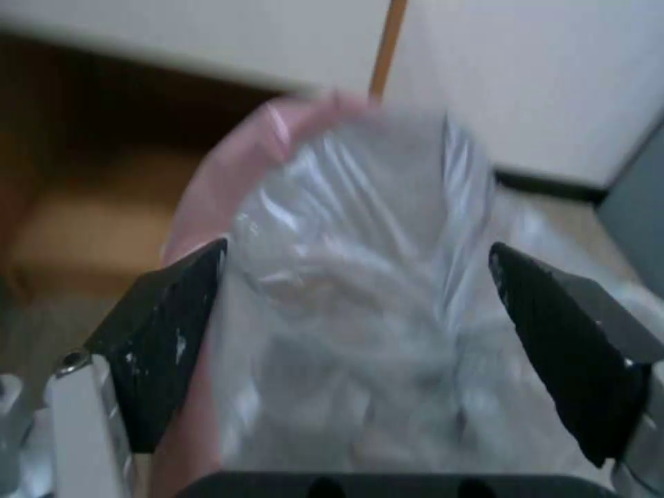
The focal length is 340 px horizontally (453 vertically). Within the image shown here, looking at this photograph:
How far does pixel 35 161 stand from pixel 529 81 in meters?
0.85

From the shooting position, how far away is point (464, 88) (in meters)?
0.69

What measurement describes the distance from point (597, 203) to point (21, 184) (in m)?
1.22

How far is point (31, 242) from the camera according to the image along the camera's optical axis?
41.7 centimetres

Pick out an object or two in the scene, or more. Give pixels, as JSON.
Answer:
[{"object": "garbage bag", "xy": [360, 290]}]

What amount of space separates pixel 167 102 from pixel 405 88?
457mm

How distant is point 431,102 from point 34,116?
65.4 cm

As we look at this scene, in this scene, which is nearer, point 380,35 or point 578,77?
point 380,35

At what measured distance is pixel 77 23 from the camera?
9.99 inches

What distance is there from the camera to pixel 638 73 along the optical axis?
2.332 ft

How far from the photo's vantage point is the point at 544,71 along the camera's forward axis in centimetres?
68.5

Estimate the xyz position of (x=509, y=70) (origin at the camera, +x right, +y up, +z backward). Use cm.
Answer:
(35.5, 26.9, -67.5)

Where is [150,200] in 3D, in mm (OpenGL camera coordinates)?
(-273, 54, -505)

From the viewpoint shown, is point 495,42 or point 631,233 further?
point 631,233

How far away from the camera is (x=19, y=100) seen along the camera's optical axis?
400 millimetres

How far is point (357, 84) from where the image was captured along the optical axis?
12.29 inches

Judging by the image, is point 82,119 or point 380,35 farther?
point 82,119

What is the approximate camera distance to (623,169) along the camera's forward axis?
85.5 centimetres
